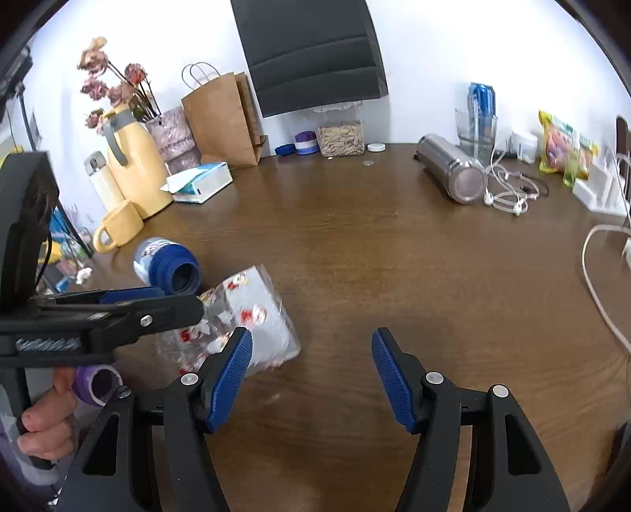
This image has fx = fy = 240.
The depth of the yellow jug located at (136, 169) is 42.4 centimeters.
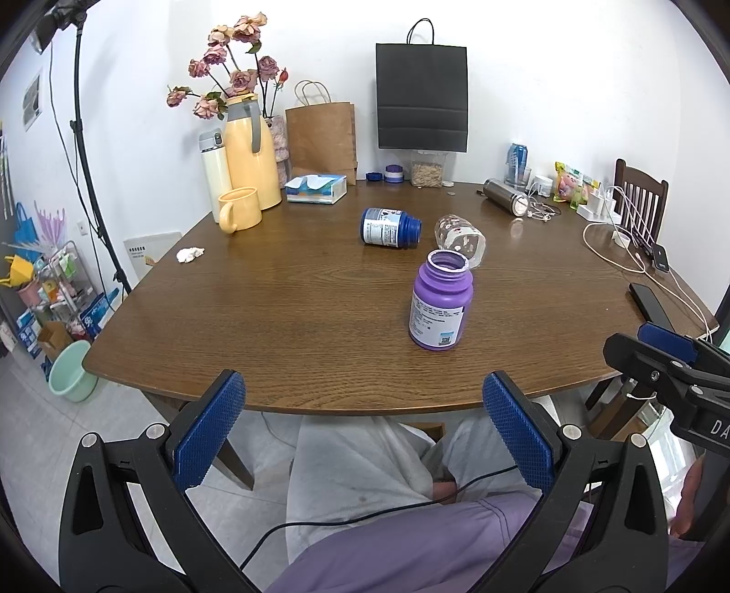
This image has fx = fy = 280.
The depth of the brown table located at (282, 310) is 35.8 centimeters.
